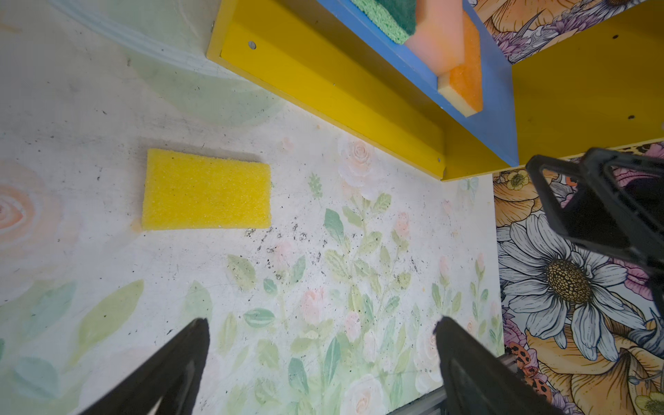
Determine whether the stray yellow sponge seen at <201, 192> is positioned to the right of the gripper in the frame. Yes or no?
no
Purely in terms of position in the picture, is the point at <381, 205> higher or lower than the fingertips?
higher
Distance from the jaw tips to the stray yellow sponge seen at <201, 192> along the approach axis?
14.6 cm
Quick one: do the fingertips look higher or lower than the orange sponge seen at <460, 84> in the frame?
lower
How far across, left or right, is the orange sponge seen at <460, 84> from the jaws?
15.9 cm to the right
